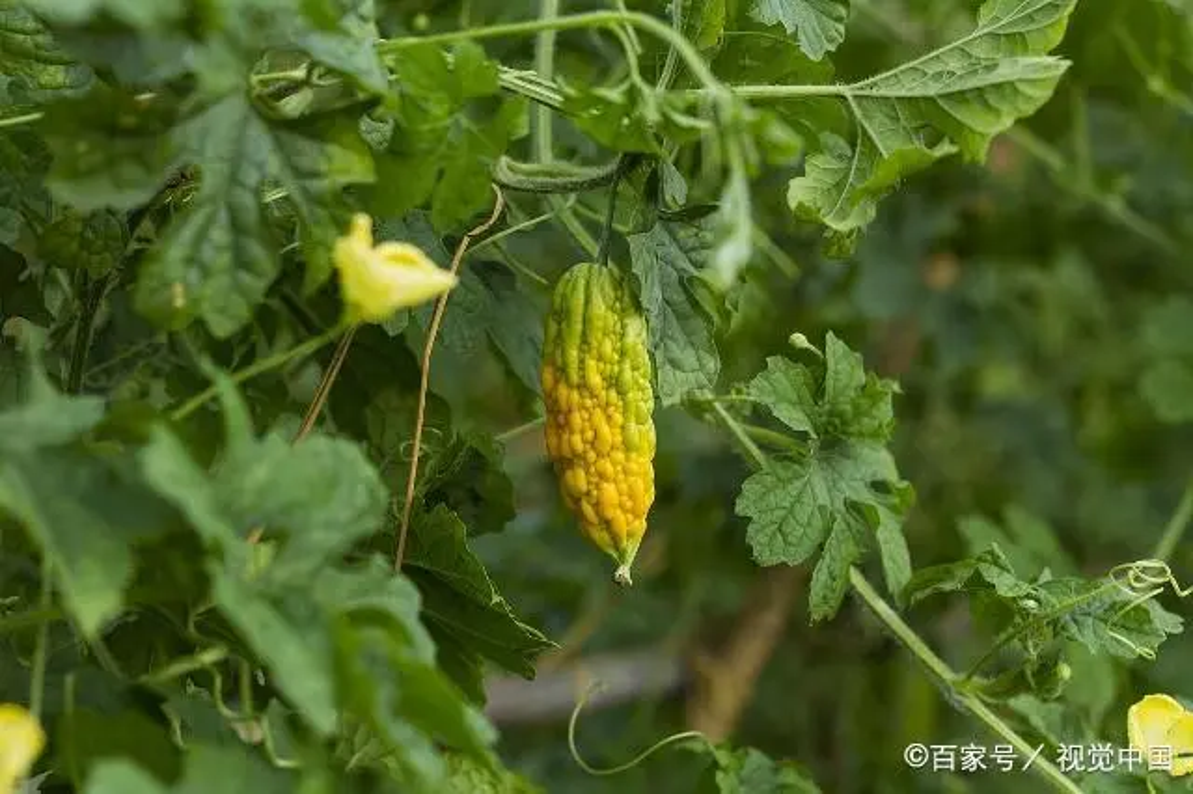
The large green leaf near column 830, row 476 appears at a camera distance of 900 millimeters.
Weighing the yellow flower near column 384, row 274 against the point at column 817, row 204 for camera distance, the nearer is the yellow flower near column 384, row 274.
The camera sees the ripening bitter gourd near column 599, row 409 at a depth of 817 millimeters.
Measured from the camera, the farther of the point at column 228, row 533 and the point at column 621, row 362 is the point at column 621, row 362.
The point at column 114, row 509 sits 686 millimeters from the camera.
